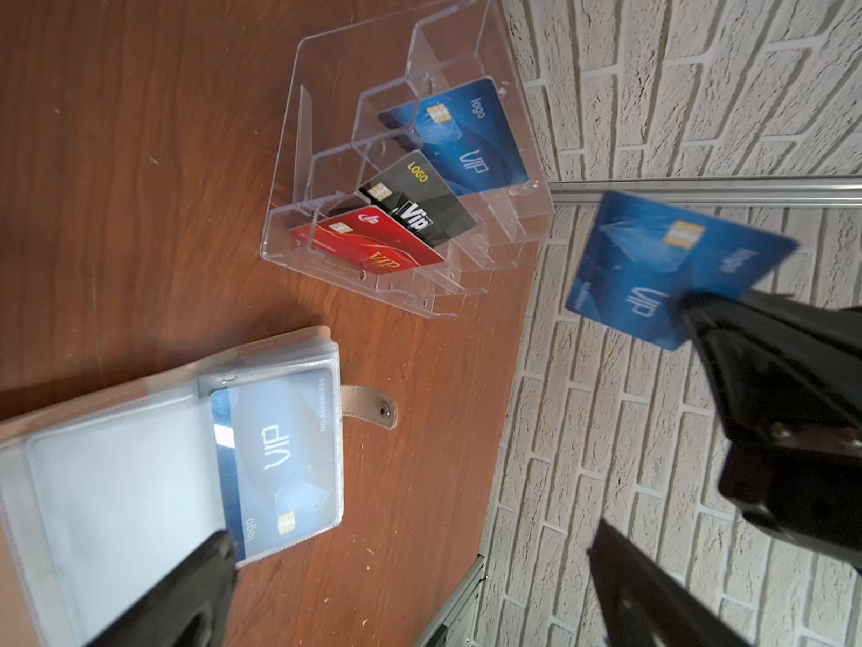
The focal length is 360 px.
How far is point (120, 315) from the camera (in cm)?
13.5
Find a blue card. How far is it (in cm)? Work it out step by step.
Position in the image: (652, 263)
Edge pixels: (662, 348), (699, 212)
Span in the image = sqrt((699 - 662)**2 + (348 - 212)**2) = 141 px
Real span ~ 7.5 cm
Depth = focal length * real span / span in the image = 360 * 7.5 / 141 = 19.1 cm
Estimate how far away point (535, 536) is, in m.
0.732
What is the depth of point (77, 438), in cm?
12.3
